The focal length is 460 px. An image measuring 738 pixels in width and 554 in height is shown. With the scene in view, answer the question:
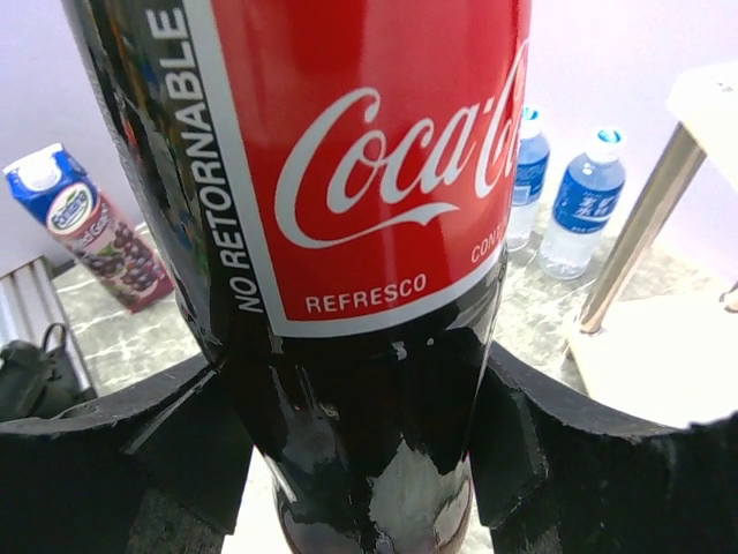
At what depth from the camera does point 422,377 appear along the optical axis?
79 millimetres

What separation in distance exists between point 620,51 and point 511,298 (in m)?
0.320

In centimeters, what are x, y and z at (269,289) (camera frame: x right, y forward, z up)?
(-1.5, 6.3, -0.2)

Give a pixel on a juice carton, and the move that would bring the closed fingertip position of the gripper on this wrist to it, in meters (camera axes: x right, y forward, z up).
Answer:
[87, 225], offset (-0.327, 0.365, 0.075)

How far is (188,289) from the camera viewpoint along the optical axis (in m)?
0.069

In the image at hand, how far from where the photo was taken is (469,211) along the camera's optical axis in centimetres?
6.6

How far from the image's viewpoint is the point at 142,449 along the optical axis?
0.233 ft

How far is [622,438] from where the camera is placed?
0.046 m

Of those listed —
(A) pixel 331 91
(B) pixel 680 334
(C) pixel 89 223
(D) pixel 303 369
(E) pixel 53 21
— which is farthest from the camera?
(E) pixel 53 21

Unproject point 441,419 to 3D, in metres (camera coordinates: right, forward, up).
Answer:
(0.013, 0.090, -0.029)

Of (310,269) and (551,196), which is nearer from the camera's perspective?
(310,269)

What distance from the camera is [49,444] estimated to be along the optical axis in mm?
52

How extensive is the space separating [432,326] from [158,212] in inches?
1.74

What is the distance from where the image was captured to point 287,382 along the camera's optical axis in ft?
0.245

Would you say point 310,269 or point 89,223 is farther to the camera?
point 89,223

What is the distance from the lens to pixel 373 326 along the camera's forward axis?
2.68 inches

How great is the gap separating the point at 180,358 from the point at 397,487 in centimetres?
56.3

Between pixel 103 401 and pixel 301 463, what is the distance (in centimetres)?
3.9
